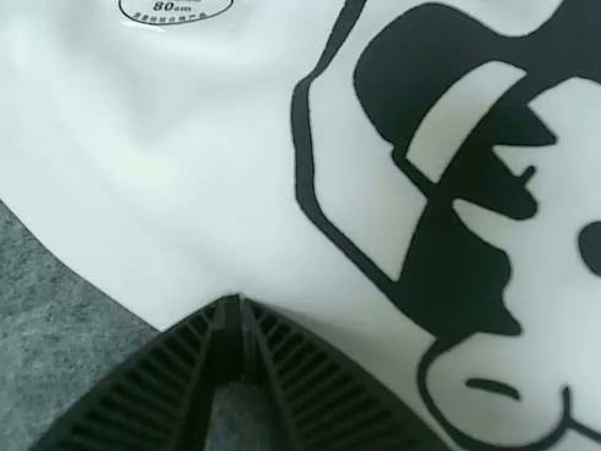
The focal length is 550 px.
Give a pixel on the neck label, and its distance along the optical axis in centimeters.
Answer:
(174, 3), 15.4 centimeters

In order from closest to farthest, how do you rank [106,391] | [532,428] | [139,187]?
1. [106,391]
2. [532,428]
3. [139,187]

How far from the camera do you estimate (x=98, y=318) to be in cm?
14.5

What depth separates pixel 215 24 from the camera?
14.9 cm

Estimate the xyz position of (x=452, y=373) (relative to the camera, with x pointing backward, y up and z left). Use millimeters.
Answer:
(-123, -32, -33)

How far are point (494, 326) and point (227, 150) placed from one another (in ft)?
0.245

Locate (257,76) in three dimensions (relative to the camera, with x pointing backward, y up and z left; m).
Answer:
(-0.142, 0.039, 0.011)

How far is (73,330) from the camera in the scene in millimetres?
146

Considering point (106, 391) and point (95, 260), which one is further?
point (95, 260)

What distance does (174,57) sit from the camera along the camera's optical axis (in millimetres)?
147

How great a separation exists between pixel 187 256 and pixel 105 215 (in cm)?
2.5

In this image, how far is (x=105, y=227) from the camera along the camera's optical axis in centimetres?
14.4

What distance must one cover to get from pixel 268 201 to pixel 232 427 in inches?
2.14

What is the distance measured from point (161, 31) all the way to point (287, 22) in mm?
35

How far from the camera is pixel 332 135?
5.29 inches

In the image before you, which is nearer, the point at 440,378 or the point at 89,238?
the point at 440,378

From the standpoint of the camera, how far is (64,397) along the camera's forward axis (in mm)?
142

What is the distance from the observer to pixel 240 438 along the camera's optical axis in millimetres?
130
